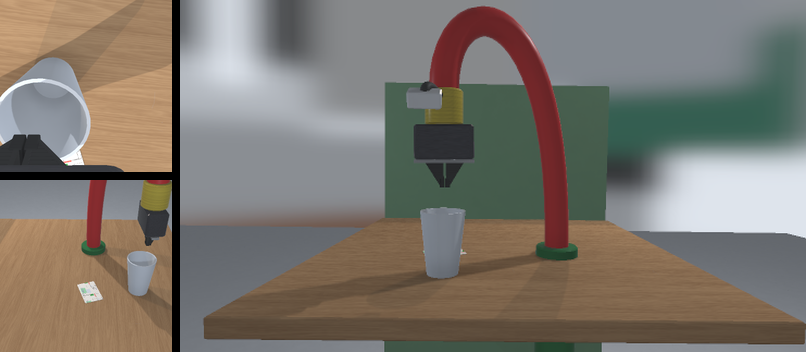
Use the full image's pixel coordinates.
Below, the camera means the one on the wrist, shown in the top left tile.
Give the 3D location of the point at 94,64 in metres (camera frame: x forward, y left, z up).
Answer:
(0.288, -0.011, 0.027)

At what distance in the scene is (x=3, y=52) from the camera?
27.6 cm

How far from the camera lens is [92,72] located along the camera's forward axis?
291 millimetres

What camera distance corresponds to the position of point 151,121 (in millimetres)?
321

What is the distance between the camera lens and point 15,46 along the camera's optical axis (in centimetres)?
27.5

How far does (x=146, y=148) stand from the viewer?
337 millimetres

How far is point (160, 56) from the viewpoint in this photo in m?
0.289

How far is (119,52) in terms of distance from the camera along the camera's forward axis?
0.932 feet

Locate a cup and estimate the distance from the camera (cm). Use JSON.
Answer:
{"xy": [45, 108], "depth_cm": 27.3}

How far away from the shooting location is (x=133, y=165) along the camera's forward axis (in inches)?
13.67
